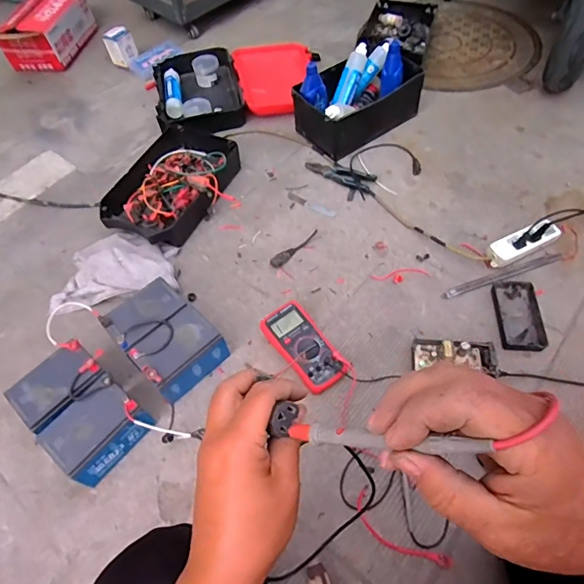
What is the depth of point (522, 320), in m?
0.874
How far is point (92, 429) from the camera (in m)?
0.729
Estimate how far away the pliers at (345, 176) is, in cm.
115.3
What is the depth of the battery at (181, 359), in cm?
83.9
